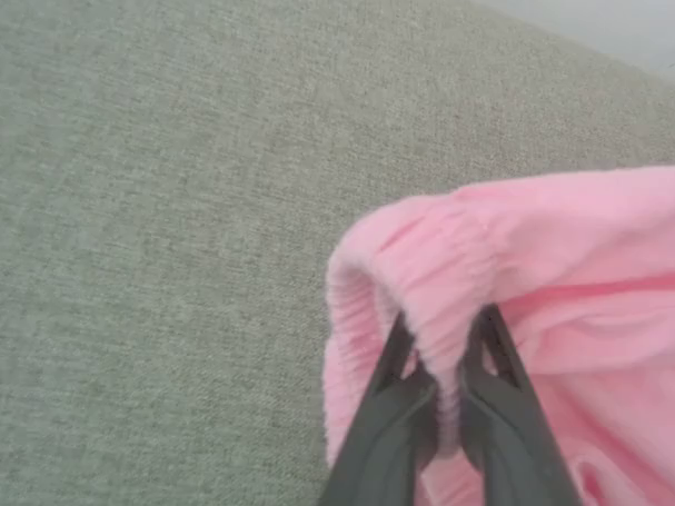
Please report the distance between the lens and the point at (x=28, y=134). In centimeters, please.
around 17.5 cm
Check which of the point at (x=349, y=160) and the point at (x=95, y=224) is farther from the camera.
the point at (x=349, y=160)
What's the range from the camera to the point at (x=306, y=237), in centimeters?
around 17.3 cm
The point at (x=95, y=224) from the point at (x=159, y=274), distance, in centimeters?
around 2.2 cm
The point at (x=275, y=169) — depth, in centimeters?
around 18.4 cm
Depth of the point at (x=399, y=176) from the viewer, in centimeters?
around 19.3 cm
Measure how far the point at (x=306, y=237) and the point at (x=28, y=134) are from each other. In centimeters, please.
around 8.1 cm
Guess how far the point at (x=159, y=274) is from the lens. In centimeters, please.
around 16.0 cm
